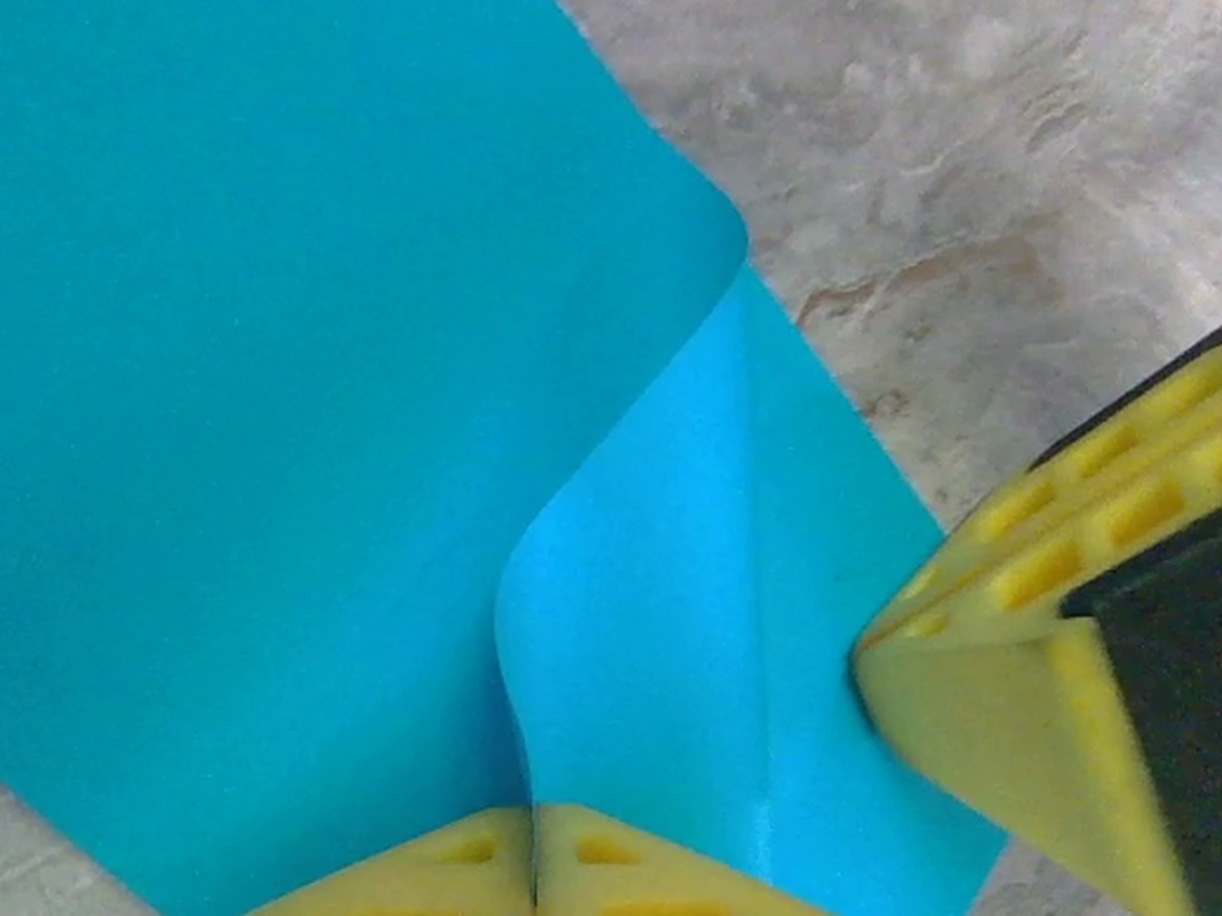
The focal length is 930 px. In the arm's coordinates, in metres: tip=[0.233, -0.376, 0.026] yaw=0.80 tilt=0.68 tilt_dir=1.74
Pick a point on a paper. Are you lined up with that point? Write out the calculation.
Paper: at (175, 394)
Spot straight below the gripper: (496, 840)
Offset right in the picture ≈ -0.035 m
Offset up in the picture ≈ 0.046 m
Picture right, in the arm's axes = (cos(yaw), sin(yaw)) = (cos(0.80), sin(0.80)) = (0.697, 0.717)
Picture up, in the arm's axes = (-sin(yaw), cos(yaw)) = (-0.717, 0.697)
Move = offset right × picture right + offset up × picture up = -0.035 × (0.697, 0.717) + 0.046 × (-0.717, 0.697) = (-0.057, 0.007) m
New position = tip + move = (0.233, -0.376) + (-0.057, 0.007) = (0.176, -0.369) m
Distance to move = √((-0.057)² + 0.007²) = 0.057 m
Lined up (within 0.02 m)? 0.057 ≥ 0.02, so no
